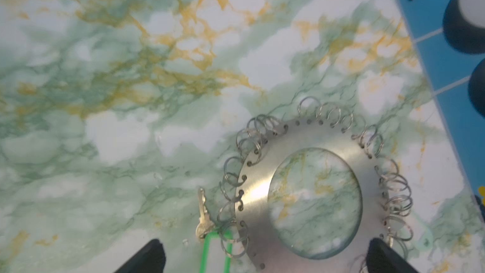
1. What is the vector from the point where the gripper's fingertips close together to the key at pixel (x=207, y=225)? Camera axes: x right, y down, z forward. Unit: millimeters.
(-45, 22, 74)
